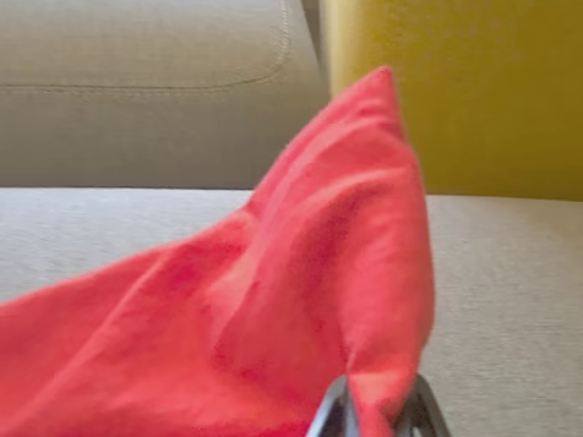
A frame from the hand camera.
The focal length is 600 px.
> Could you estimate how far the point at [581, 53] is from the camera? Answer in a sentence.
From where the picture was taken, the point at [581, 53] is about 383 millimeters away.
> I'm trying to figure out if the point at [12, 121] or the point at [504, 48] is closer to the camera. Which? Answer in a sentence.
Of the point at [12, 121] and the point at [504, 48], the one in front from the camera's view is the point at [504, 48].
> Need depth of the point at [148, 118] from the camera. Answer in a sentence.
The depth of the point at [148, 118] is 486 millimeters.
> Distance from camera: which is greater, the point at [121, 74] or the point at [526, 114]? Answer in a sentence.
Between the point at [121, 74] and the point at [526, 114], the greater distance from the camera belongs to the point at [121, 74].
